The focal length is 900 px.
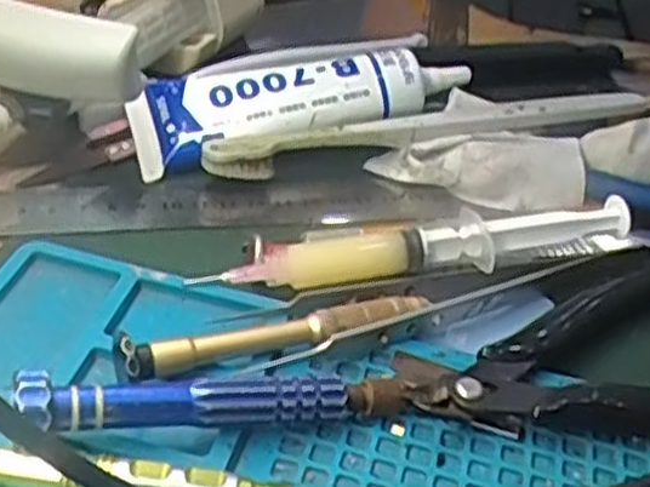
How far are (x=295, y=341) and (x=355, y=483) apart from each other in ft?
0.15

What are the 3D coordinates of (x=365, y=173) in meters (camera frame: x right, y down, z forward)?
(0.016, -0.027, 0.344)

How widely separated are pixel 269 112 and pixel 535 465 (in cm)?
16.5

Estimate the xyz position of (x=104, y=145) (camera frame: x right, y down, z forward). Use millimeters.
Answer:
(-83, -37, 334)

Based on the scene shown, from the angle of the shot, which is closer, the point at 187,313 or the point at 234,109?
the point at 187,313

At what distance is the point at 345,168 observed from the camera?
13.34 inches

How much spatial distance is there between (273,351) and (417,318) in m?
0.04

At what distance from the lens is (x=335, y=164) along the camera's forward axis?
337 mm

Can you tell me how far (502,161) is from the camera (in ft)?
1.12

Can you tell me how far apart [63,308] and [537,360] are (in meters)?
0.14

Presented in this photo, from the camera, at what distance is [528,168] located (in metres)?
0.34

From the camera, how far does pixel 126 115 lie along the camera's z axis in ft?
1.12

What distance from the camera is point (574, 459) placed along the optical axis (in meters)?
0.24

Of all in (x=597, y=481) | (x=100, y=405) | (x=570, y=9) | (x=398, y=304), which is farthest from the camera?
(x=570, y=9)

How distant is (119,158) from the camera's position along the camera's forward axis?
33.2cm

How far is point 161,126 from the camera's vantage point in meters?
0.33

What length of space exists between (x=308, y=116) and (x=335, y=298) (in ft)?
0.30

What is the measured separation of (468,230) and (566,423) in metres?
0.07

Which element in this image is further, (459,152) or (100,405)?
(459,152)

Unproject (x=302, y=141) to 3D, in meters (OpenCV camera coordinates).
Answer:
(-0.008, -0.038, 0.329)

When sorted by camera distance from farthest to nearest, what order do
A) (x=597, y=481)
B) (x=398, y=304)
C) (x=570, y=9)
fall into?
(x=570, y=9) > (x=398, y=304) > (x=597, y=481)

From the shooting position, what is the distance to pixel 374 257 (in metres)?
0.28

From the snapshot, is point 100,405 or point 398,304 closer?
point 100,405
